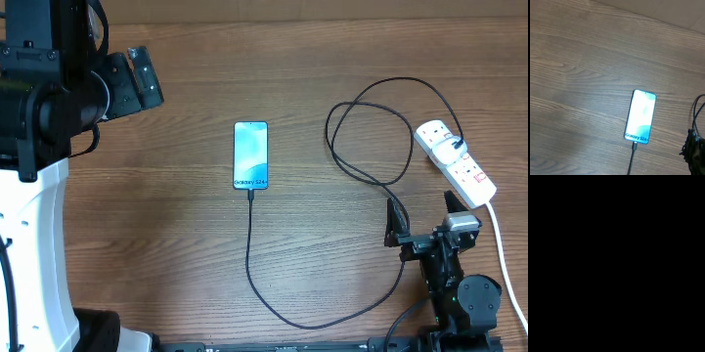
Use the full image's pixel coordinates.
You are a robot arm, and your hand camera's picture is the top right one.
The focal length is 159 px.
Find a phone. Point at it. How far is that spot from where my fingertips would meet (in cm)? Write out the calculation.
Where the fingertips would meet: at (598, 143), depth ≈ 9.5 cm
Phone: at (641, 116), depth ≈ 48.9 cm
Ahead = object depth - fingertip depth = 48.9 - 9.5 = 39.4 cm
Right of the fingertips ≈ 12.8 cm
Down from the fingertips ≈ 5.6 cm
Straight-line distance = sqrt(ahead^2 + right^2 + down^2) = sqrt(39.4^2 + 12.8^2 + 5.6^2) = 41.8 cm
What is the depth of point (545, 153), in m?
0.442
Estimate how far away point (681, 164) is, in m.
0.483
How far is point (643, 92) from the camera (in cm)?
50.5
